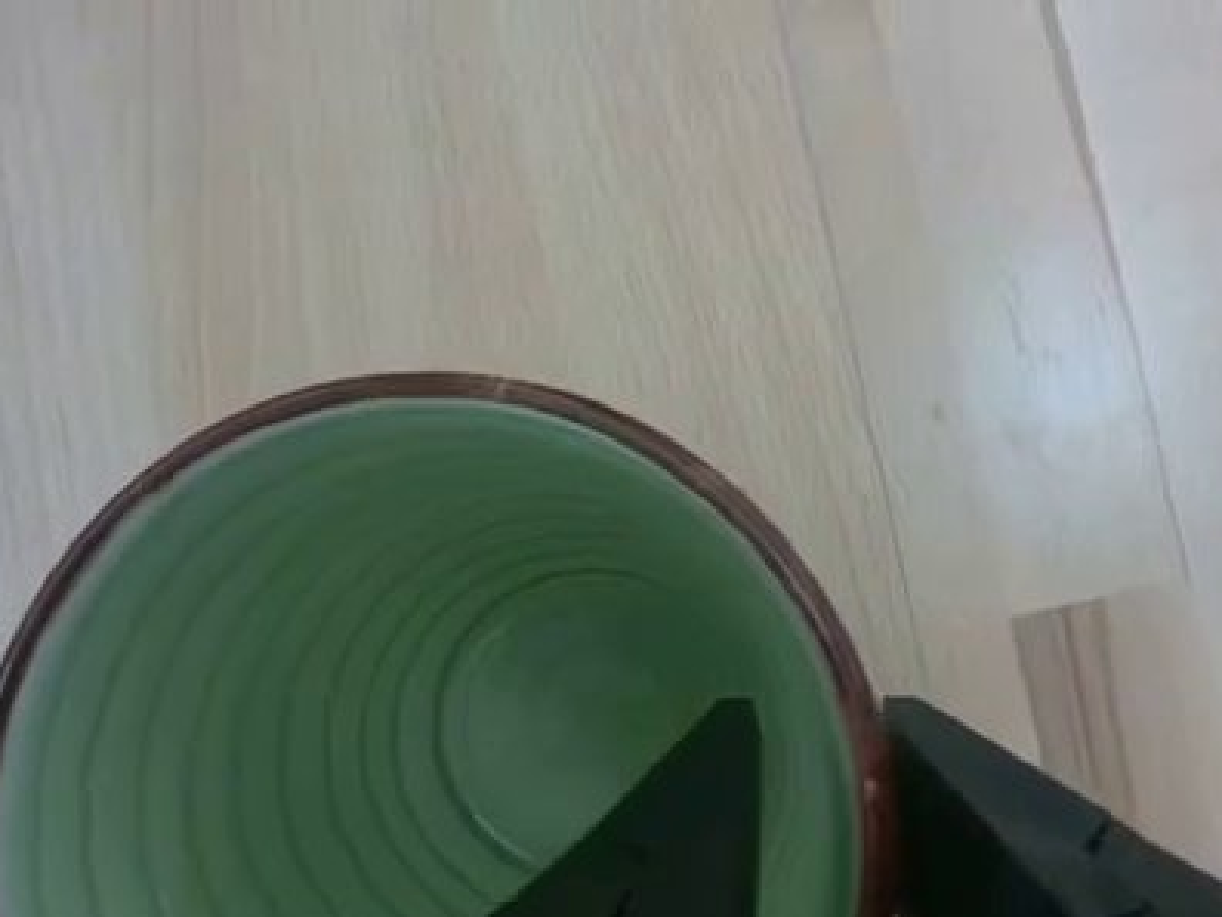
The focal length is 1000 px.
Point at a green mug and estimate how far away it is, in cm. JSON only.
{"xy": [396, 619], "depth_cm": 14.2}
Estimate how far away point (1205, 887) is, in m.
0.065
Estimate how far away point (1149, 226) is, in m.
0.241
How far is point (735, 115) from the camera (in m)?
0.199
